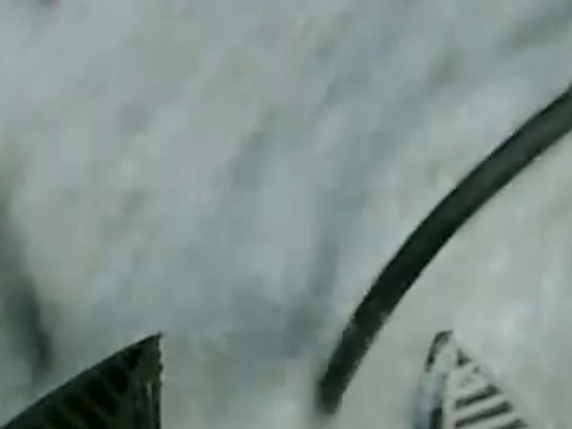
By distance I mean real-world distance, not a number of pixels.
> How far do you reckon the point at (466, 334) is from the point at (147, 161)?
63 mm
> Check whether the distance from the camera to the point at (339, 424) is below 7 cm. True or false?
false
